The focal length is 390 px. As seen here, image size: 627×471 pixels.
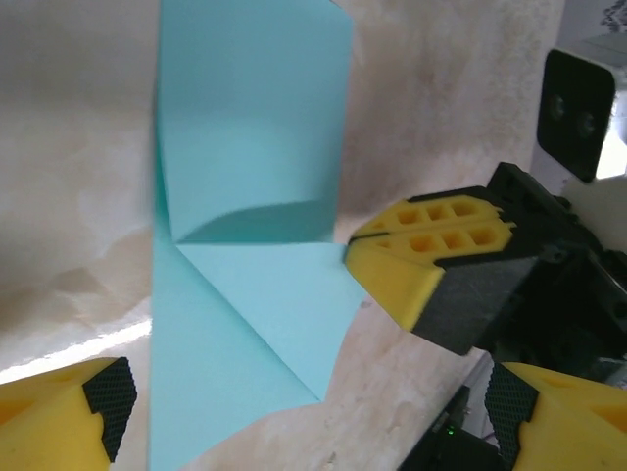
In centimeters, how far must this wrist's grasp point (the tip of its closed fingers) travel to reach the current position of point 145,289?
6.6

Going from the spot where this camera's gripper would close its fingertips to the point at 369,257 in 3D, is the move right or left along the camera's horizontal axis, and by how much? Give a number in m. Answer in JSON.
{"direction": "right", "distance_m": 0.025}

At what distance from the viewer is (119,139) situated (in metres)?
0.110

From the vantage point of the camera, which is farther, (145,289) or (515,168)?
(515,168)

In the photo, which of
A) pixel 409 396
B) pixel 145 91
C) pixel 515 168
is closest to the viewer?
pixel 145 91

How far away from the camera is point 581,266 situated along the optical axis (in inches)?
5.81

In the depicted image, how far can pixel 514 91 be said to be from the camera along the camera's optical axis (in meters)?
0.410

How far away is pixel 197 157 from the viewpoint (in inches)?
5.15

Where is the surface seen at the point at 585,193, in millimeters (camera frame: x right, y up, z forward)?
(124, 20, 170)

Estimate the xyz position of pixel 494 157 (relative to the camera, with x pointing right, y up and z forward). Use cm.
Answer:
(19.8, 8.6, 40.6)

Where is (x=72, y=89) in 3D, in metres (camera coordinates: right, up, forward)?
(-0.061, 0.038, 0.098)

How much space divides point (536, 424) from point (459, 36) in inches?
10.77

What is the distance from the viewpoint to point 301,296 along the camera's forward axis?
0.560ft

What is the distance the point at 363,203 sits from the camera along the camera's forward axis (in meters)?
0.222

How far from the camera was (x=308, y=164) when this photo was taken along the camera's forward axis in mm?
176

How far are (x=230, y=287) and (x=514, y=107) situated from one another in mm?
412

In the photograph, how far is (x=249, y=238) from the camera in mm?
159

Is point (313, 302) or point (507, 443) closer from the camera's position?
point (507, 443)

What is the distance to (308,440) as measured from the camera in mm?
232

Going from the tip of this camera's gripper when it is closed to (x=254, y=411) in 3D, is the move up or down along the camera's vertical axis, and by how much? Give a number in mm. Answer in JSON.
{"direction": "down", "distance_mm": 50}

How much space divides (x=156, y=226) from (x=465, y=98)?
0.275 m

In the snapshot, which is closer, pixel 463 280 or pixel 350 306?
pixel 463 280

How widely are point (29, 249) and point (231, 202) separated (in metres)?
0.067

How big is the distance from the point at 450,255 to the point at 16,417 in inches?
5.21

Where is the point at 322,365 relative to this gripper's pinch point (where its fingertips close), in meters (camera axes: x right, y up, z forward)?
(0.008, -0.033, 0.112)

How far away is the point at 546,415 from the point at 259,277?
0.106 m

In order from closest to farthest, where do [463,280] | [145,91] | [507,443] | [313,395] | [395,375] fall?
[507,443], [145,91], [463,280], [313,395], [395,375]
